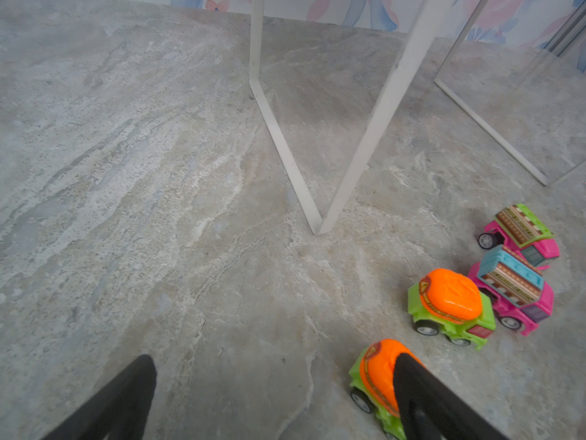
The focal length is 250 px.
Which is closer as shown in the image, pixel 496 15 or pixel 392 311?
pixel 392 311

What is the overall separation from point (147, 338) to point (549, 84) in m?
0.70

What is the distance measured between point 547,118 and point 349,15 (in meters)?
0.35

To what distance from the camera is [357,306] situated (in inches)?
6.70

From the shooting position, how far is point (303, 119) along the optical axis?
275 millimetres

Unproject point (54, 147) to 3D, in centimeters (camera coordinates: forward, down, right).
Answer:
(18.7, -5.5, -19.3)

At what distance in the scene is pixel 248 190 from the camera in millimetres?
205

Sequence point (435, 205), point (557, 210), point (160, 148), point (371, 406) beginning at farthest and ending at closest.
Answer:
point (557, 210)
point (435, 205)
point (160, 148)
point (371, 406)

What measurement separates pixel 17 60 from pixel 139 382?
0.34 meters

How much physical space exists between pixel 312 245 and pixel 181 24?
0.36 meters

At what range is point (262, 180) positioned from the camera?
0.701 ft

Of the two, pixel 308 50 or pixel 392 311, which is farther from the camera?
pixel 308 50

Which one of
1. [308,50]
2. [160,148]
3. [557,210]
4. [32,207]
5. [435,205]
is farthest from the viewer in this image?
[308,50]

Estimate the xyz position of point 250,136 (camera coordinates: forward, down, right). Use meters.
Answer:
(0.243, -0.077, -0.043)

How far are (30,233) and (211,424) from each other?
0.16m

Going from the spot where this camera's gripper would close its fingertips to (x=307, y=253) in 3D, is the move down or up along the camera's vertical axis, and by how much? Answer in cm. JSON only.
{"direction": "up", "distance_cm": 2.9}

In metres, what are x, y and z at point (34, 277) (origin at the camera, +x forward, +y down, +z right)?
(0.136, 0.032, -0.154)

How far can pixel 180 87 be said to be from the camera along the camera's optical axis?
0.861 ft

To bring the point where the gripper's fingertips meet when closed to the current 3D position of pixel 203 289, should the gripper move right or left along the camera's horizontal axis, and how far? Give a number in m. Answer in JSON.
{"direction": "left", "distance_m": 0.050}

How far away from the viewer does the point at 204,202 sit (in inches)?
7.45

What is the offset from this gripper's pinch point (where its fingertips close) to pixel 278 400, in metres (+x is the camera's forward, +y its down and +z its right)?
(0.038, 0.038, -0.001)

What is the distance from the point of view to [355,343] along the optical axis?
0.513 ft

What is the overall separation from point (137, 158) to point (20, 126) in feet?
0.33

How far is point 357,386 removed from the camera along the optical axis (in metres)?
0.13

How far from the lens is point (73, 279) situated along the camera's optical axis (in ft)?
0.46

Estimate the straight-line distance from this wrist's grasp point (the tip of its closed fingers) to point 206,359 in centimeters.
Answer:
6.1

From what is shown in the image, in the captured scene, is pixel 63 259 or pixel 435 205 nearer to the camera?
pixel 63 259
